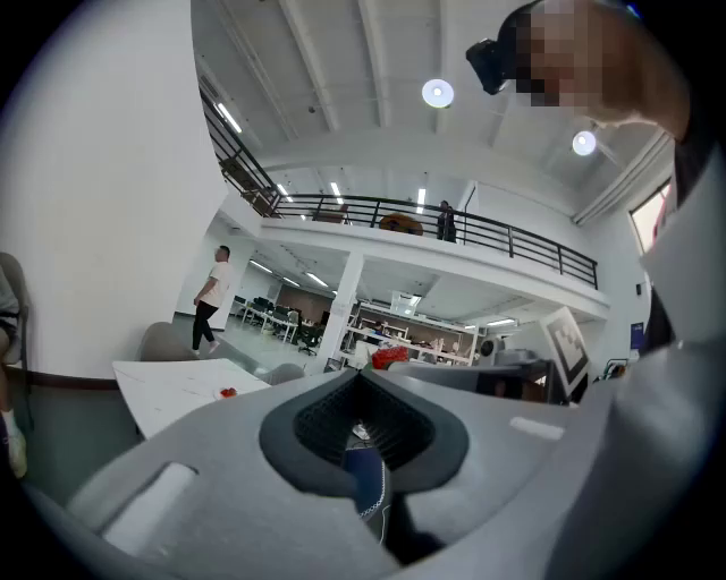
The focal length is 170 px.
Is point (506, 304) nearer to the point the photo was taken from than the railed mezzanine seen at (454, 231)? No
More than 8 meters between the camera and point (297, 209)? No
